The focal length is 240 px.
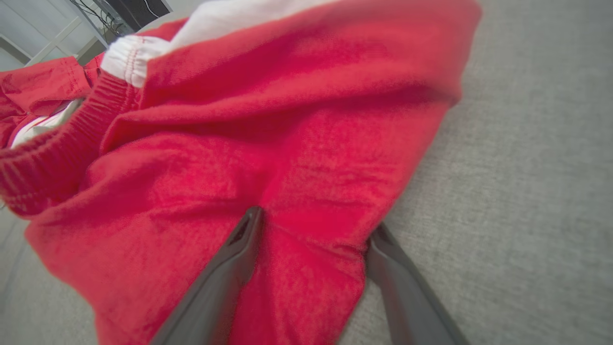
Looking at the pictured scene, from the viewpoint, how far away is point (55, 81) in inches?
11.08

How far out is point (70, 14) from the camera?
1.827 metres

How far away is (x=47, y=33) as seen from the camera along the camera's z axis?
5.920 feet

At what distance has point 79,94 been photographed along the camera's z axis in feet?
0.879

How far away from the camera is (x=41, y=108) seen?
0.279 meters
